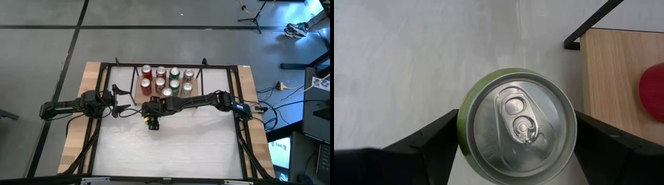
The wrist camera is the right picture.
Input: Figure out the distance from the fingertips to the upright green can at (517, 125).
Output: Approximately 2.5 centimeters
